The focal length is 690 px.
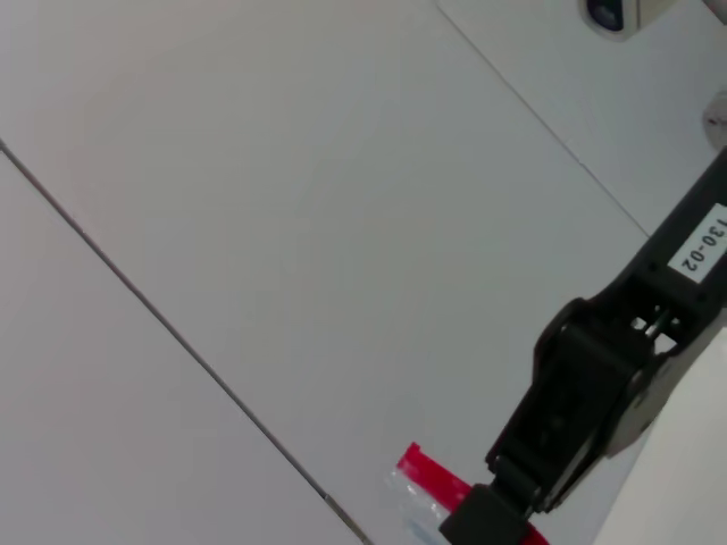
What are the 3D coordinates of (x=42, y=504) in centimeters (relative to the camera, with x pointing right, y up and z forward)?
(-15.5, -11.4, 34.6)

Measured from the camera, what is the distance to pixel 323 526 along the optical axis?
40.2cm

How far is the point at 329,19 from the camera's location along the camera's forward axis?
1.736ft

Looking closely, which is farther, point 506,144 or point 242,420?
point 506,144

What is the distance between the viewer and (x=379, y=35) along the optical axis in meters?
0.544

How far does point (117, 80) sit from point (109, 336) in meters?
0.167

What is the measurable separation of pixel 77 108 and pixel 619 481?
445mm

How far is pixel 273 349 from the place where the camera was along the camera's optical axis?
1.390 feet

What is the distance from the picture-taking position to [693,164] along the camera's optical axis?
648 millimetres

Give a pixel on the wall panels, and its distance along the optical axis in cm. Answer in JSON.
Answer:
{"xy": [284, 227], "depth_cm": 45.5}

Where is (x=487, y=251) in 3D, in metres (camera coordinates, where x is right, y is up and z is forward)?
(0.099, 0.018, 0.517)

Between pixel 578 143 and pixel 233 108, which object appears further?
pixel 578 143

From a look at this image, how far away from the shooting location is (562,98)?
1.992 ft

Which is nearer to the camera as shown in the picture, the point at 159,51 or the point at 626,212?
the point at 159,51

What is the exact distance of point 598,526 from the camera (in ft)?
1.585

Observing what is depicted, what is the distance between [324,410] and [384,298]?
0.089 m

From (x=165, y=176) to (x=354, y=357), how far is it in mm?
165

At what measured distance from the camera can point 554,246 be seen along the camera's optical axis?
0.545 meters
